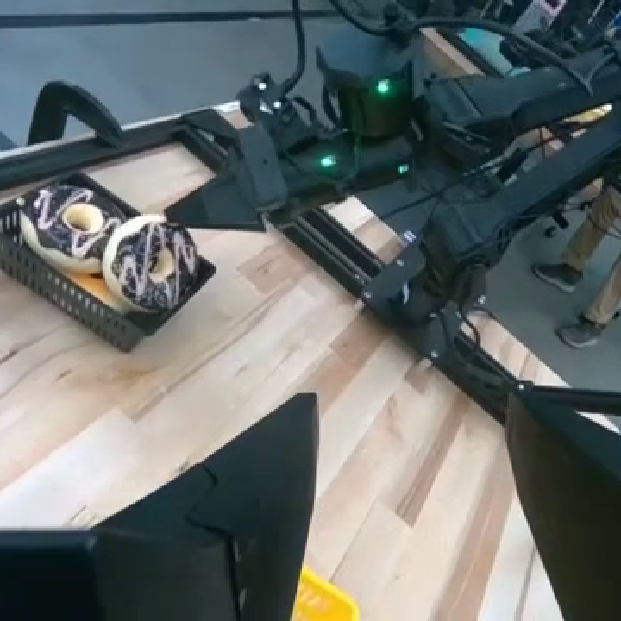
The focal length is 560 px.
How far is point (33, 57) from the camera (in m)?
2.086
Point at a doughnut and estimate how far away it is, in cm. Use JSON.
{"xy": [149, 266], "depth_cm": 46.1}
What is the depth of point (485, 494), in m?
0.606
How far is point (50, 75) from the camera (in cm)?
207.5
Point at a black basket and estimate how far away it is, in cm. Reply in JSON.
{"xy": [121, 328], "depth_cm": 45.8}
